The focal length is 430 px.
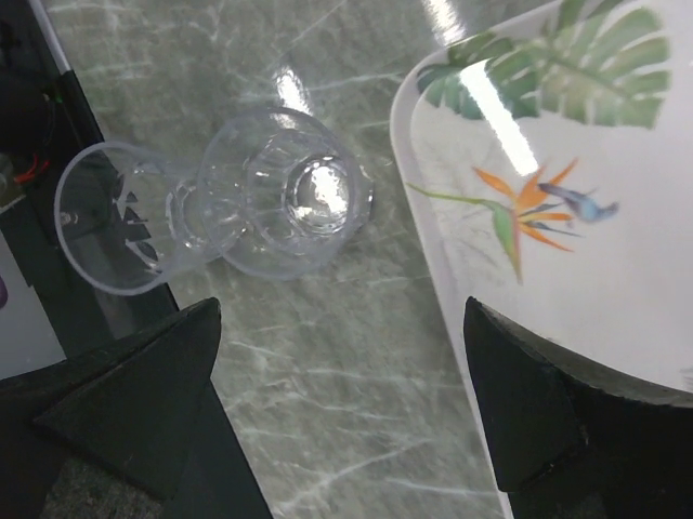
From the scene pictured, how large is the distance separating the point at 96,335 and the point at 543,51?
38.8 centimetres

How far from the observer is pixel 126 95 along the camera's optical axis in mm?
319

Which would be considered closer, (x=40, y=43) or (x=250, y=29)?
(x=250, y=29)

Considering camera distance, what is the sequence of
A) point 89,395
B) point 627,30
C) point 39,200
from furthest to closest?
point 39,200 > point 627,30 > point 89,395

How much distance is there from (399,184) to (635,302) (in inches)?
6.22

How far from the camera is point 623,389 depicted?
72mm

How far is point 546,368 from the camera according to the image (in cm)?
8.5

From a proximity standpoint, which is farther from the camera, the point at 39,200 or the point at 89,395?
the point at 39,200

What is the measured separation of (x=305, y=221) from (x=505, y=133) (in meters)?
0.140

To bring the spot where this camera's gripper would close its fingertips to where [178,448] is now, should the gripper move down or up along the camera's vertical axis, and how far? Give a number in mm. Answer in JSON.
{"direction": "down", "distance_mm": 33}

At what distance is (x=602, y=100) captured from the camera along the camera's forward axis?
0.239m

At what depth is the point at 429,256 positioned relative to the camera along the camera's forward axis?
0.269 meters

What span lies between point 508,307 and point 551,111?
0.393 ft

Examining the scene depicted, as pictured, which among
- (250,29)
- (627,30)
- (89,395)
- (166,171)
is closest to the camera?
(89,395)

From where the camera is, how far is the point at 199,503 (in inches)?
13.82

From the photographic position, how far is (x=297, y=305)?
0.309 m

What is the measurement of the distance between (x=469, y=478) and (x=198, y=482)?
0.218 meters

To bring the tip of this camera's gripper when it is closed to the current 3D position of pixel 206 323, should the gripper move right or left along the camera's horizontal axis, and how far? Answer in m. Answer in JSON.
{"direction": "left", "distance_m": 0.042}

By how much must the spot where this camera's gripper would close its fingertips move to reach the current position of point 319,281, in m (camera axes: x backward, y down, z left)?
(-0.153, -0.001, 0.019)

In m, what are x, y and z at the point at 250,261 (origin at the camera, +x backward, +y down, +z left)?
(-0.308, 0.003, 0.075)

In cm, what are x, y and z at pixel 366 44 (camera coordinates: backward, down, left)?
(-27.2, -13.6, -0.8)

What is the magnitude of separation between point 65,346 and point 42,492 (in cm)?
35.5

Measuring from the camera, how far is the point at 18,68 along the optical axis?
31.8cm

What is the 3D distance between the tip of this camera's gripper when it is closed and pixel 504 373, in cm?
6.1

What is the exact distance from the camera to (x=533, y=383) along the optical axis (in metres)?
0.089

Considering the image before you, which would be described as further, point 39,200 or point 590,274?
point 39,200

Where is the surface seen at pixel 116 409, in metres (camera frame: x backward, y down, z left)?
(-0.086, 0.031, 0.048)
